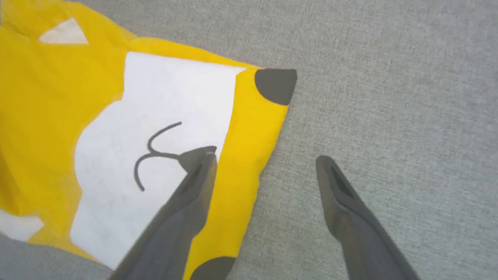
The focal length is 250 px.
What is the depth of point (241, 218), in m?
0.140
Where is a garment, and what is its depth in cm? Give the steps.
Pixel: (80, 109)
Opposite edges: (45, 244), (122, 29)
Apparent size = √((122 − 45)² + (244 − 29)²) = 228 px
Physical size ≈ 14.9 cm
Depth = focal length × physical size / apparent size = 250 × 14.9 / 228 = 16.3 cm
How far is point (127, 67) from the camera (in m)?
0.160
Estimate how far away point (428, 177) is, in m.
0.144
